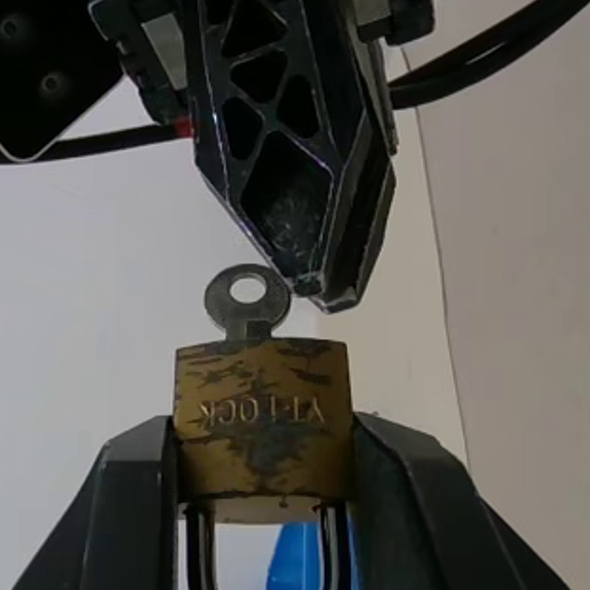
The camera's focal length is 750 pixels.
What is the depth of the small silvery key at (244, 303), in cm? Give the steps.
Real span ≈ 1.1 cm
Edges: (218, 325), (276, 279)
Span in pixels = sqrt((276 - 218)^2 + (325 - 279)^2) = 74 px
Depth = focal length * real span / span in pixels = 750 * 1.1 / 74 = 11.1 cm
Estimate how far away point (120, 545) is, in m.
0.07
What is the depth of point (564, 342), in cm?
30.6
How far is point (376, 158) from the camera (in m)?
0.10
